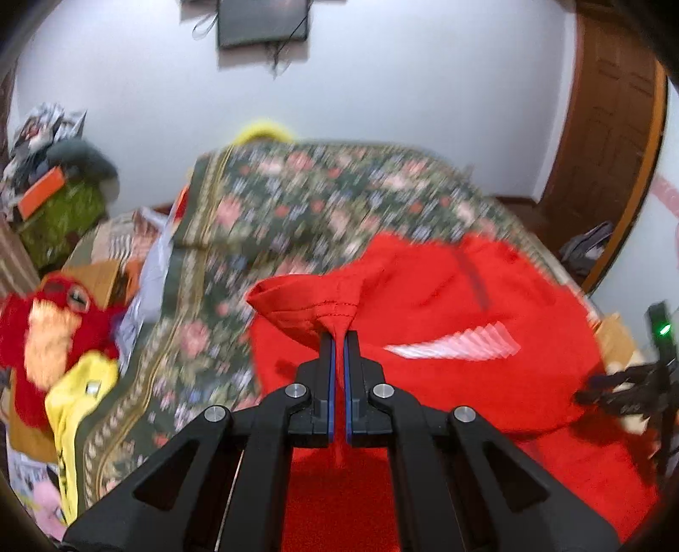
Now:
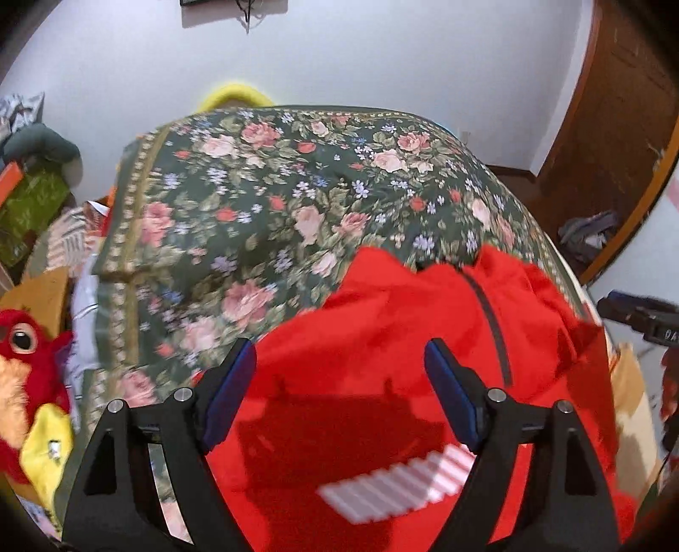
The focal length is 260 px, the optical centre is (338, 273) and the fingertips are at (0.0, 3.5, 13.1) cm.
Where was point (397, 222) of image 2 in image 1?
[402, 219]
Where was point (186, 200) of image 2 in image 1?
[252, 199]
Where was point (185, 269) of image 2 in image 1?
[249, 246]
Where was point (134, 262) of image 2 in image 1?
[209, 237]
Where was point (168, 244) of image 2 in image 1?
[237, 228]
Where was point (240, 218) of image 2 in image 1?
[291, 214]
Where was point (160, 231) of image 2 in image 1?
[231, 218]
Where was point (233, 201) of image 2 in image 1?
[286, 203]
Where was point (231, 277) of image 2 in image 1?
[284, 254]
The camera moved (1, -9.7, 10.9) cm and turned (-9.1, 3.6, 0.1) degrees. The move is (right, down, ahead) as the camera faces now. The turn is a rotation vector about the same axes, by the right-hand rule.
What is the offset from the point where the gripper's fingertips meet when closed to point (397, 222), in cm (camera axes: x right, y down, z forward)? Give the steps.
Same point in image 1: (402, 219)
Lens distortion: small
Corrected for the turn = (402, 219) rotated by (9.1, -3.6, -0.1) degrees = (387, 175)
Disparity in y = 175 - 222 = -47 px
Pixels from centre = 175 - 273 = -98 px
Depth = (focal length * move down - pixels from centre * move ahead) / disparity = (260 * (-9.7) - (-98) * 10.9) / (-47) = (-2522 - (-1068.2)) / (-47) = -1453.8 / (-47) = 30.9 cm
Right of the camera: about 7.1 cm
Down from the camera: about -6.2 cm
Offset = (right, down, depth) - fingertips = (7.1, -6.2, 30.9) - (0.0, 3.5, 13.1) = (7.1, -9.7, 17.8) cm
Between the fingers? no
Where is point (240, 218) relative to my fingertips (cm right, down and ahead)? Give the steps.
Same point in image 1: (291, 214)
Lens distortion: small
Corrected for the turn = (291, 214) rotated by (9.1, -3.6, -0.1) degrees = (271, 167)
Disparity in y = 167 - 218 = -51 px
Pixels from centre = 167 - 273 = -106 px
Depth = (focal length * move down - pixels from centre * move ahead) / disparity = (260 * (-9.7) - (-106) * 10.9) / (-51) = (-2522 - (-1155.4)) / (-51) = -1366.6 / (-51) = 26.8 cm
Right of the camera: about -10.8 cm
Down from the camera: about -6.0 cm
Offset = (right, down, depth) - fingertips = (-10.8, -6.0, 26.8) - (0.0, 3.5, 13.1) = (-10.8, -9.5, 13.7) cm
Between the fingers? no
